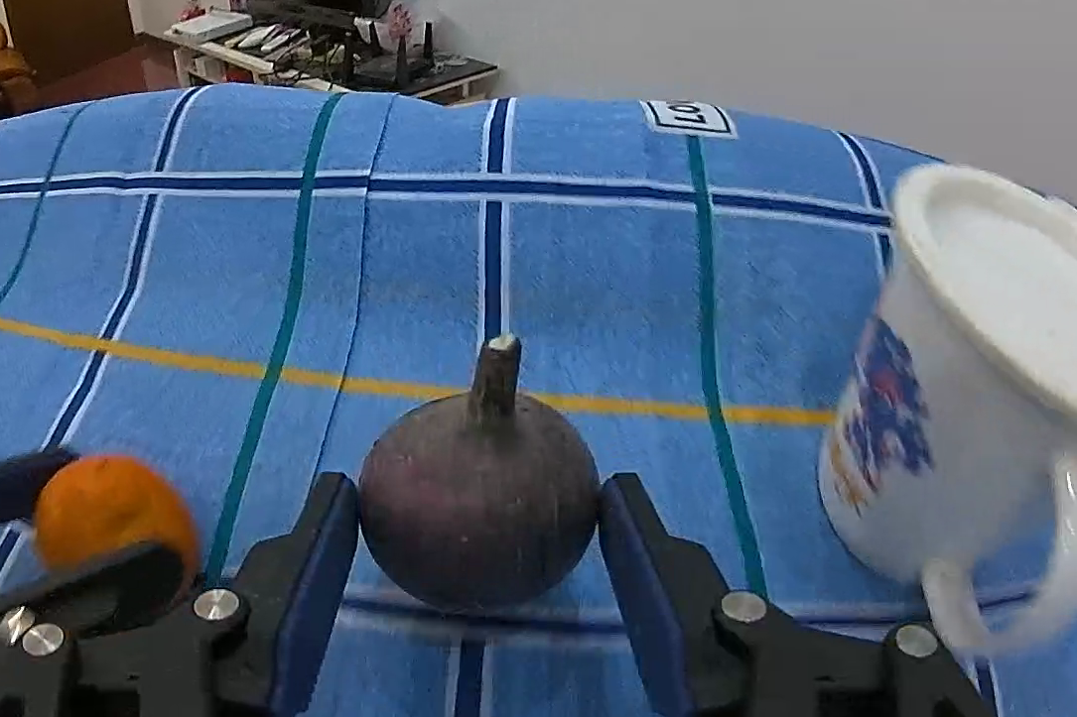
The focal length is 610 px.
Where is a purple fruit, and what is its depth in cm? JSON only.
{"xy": [478, 519], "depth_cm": 10.2}
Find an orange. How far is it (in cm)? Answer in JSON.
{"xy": [111, 507], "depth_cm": 13.9}
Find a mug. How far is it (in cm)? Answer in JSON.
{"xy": [993, 390], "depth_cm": 9.8}
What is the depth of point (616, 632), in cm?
14.7
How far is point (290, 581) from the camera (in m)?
0.083
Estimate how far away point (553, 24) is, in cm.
123.7
